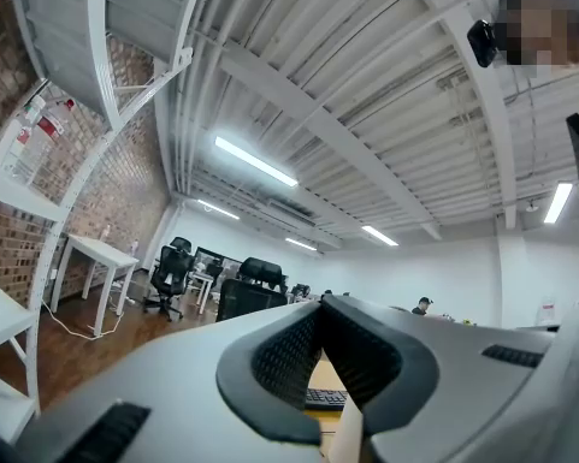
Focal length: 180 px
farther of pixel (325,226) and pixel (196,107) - pixel (325,226)
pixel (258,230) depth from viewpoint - 4.74 m
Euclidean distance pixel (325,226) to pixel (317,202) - 1.21 m
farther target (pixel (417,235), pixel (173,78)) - pixel (417,235)
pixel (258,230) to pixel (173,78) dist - 3.66 m
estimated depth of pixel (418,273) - 3.48 m
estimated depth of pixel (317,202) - 3.64 m
